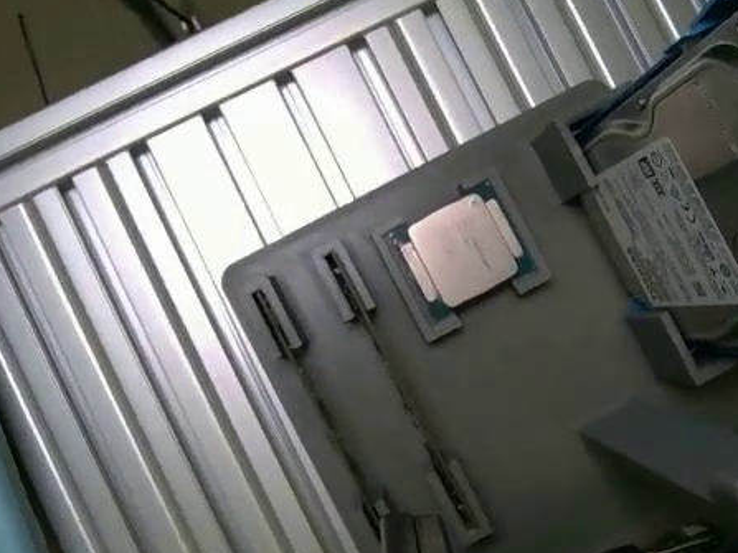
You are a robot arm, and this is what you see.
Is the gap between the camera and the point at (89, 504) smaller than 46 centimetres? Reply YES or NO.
YES.
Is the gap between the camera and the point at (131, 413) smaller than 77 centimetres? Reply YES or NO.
YES.
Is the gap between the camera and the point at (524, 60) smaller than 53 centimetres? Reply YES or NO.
YES.
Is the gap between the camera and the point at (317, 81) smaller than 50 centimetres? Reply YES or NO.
YES.
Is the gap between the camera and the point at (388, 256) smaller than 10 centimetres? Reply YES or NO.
NO.
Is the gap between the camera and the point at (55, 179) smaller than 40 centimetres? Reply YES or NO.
YES.
